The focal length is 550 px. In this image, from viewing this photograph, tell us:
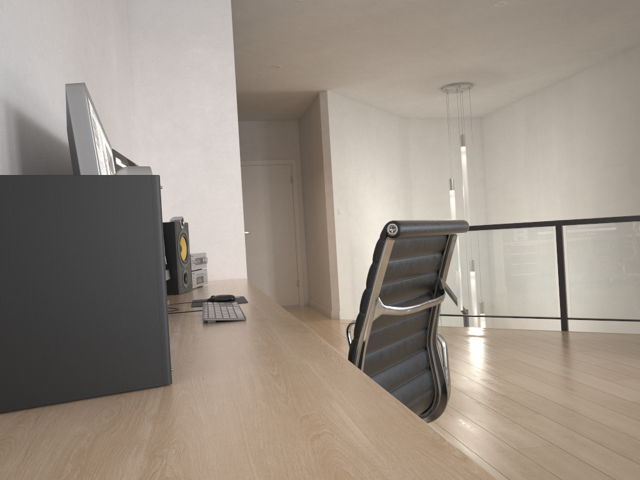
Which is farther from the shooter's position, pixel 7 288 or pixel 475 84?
pixel 475 84

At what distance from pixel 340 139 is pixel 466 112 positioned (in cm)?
250

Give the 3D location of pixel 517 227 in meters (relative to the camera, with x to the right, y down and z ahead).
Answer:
(1.85, -0.11, 5.19)

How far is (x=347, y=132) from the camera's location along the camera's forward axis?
22.5 ft

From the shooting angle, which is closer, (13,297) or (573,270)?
(13,297)

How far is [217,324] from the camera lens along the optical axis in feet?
4.90

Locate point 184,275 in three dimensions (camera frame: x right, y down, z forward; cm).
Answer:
(-63, 16, 259)

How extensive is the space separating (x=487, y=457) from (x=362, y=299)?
150 centimetres

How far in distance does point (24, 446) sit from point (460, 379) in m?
3.29

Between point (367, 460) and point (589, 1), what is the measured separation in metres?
4.82

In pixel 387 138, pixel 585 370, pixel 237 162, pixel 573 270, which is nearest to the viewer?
pixel 237 162

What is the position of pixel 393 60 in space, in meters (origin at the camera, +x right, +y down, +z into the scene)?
(0.74, -1.80, 5.56)

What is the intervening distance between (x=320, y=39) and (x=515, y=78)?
2.81m

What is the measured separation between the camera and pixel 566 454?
91.3 inches

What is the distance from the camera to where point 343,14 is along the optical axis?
4.32 meters

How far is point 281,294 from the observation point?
799 centimetres

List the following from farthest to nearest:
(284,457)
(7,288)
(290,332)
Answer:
(290,332)
(7,288)
(284,457)

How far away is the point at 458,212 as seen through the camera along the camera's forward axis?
337 inches

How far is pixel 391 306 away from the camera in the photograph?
1257 mm

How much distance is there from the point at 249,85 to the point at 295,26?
1711 millimetres

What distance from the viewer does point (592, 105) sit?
620cm

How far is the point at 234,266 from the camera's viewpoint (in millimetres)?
3325
